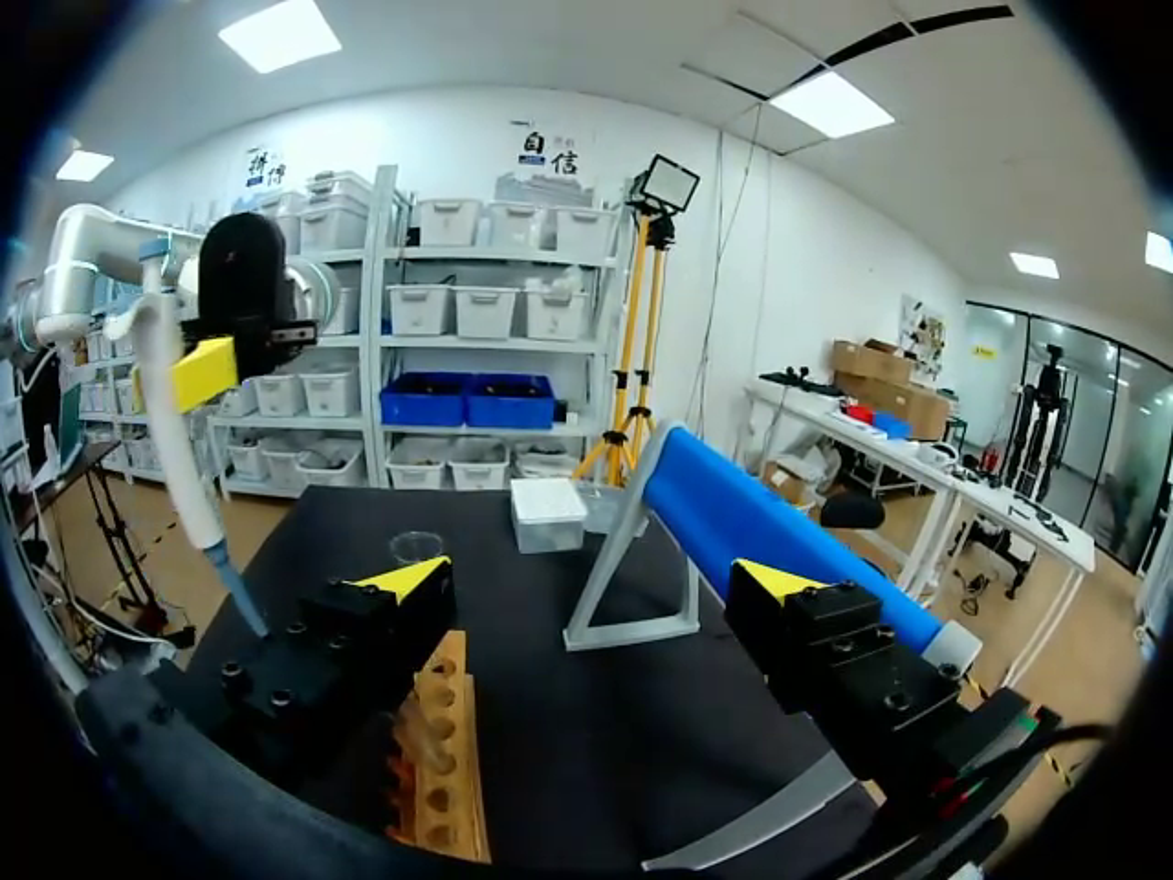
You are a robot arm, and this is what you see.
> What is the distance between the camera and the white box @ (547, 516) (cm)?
55.5
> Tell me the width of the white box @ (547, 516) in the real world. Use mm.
113
